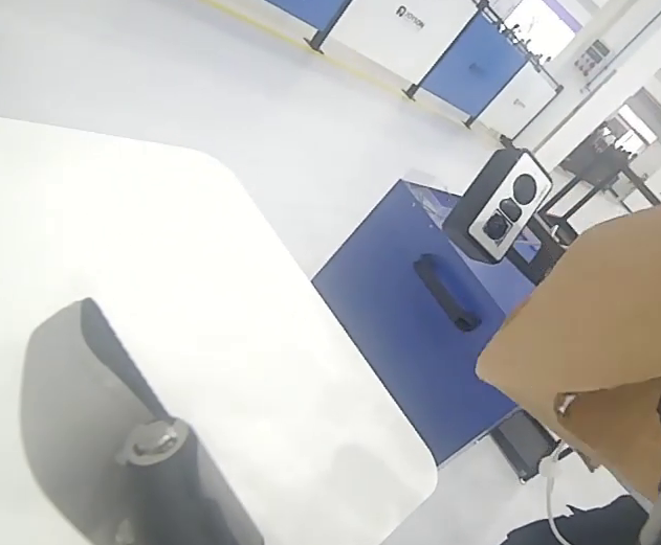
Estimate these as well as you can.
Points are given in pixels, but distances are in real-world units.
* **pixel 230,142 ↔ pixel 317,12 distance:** 195 cm
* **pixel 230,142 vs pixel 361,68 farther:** pixel 361,68
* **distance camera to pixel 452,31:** 455 cm
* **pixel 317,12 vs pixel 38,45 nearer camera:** pixel 38,45
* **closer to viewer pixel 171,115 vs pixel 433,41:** pixel 171,115
